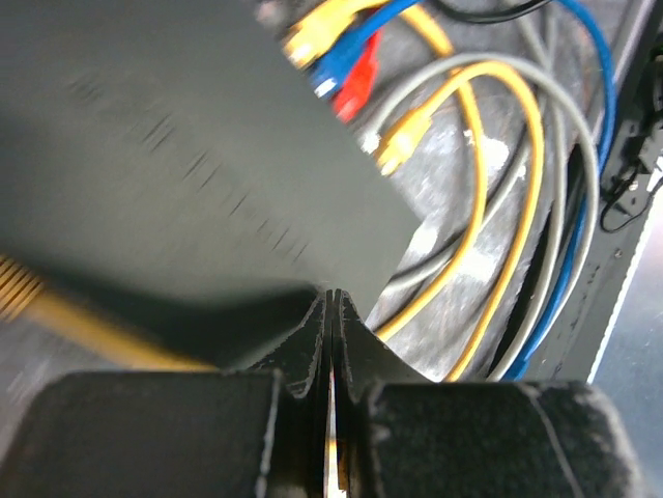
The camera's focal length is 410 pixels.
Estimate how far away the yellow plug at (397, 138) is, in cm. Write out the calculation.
True size ≈ 1.3 cm
Opposite edges: (389, 131), (413, 151)
Size in pixels = √((413 - 389)² + (151 - 131)²) = 31 px
Depth = focal length × true size / size in pixels = 410 × 1.3 / 31 = 17.2 cm
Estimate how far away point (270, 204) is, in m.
0.13
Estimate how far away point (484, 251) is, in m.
0.25
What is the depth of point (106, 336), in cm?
12.7
